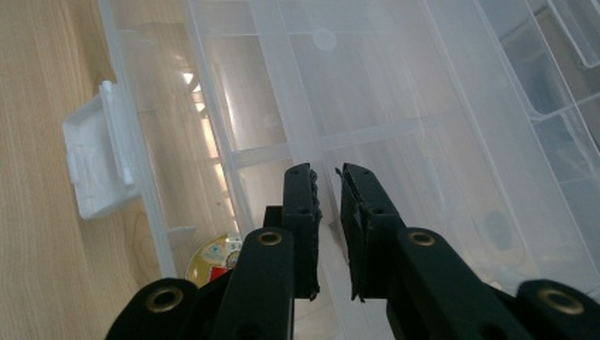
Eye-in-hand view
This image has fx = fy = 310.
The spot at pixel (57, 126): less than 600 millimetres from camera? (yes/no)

yes

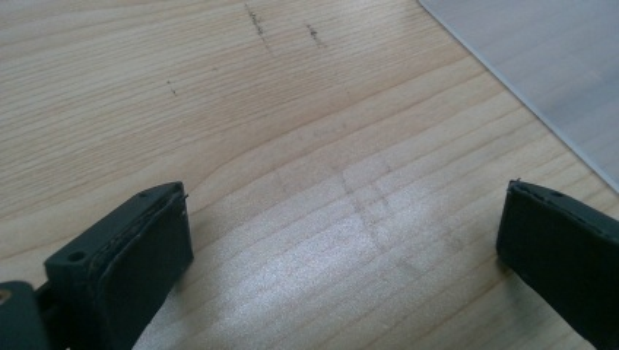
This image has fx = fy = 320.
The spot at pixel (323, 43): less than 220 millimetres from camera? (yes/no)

yes

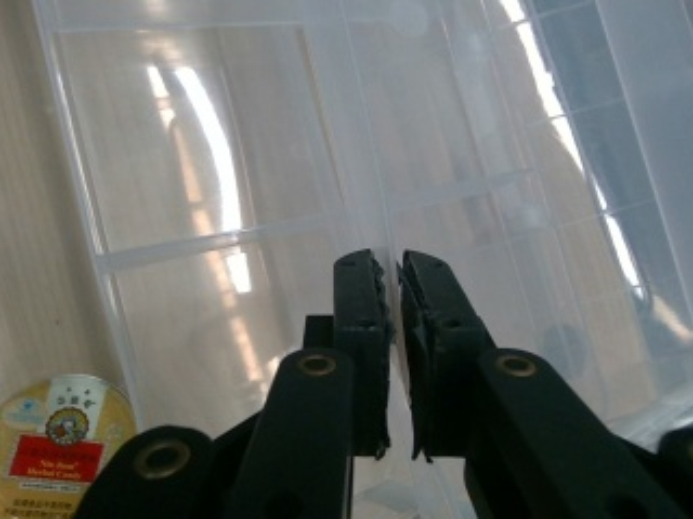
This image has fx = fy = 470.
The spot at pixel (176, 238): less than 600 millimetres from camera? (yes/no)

yes

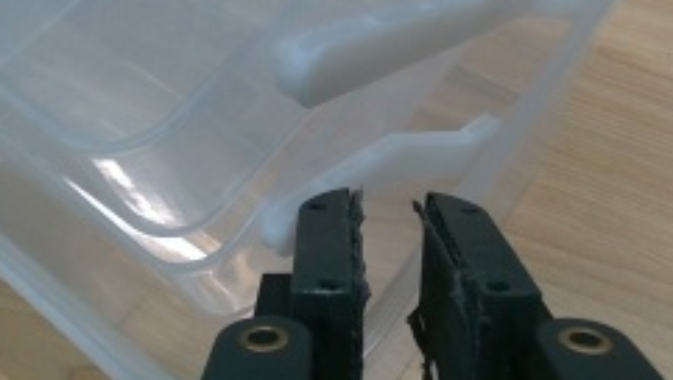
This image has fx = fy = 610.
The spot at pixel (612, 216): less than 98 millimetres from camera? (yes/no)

no

